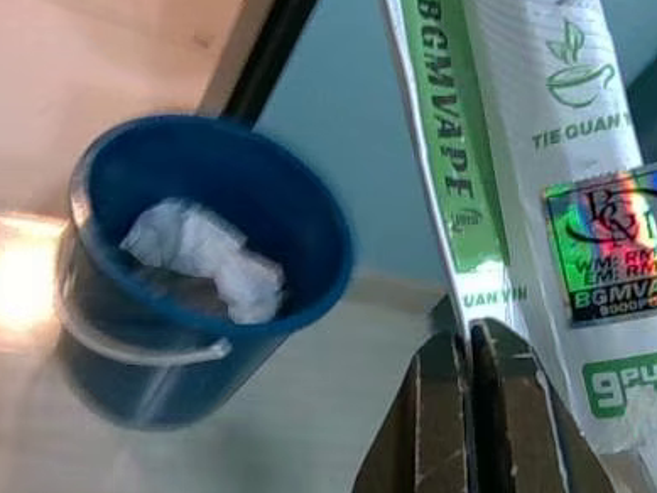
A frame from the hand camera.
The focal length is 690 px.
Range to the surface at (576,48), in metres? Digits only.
0.120
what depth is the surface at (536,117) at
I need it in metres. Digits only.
0.122
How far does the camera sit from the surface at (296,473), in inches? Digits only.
35.7
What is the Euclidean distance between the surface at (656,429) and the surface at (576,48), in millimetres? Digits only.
69
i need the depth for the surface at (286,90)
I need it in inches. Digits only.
33.0
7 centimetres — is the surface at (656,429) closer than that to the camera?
No.
